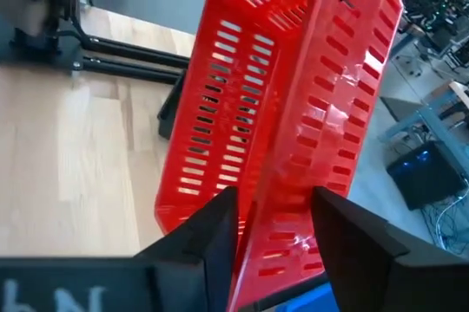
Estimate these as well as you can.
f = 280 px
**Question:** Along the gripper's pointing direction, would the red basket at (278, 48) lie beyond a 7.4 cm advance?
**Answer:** yes

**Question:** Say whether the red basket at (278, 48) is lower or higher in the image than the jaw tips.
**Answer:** higher

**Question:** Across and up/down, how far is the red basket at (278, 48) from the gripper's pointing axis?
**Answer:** right by 1.4 cm, up by 5.7 cm

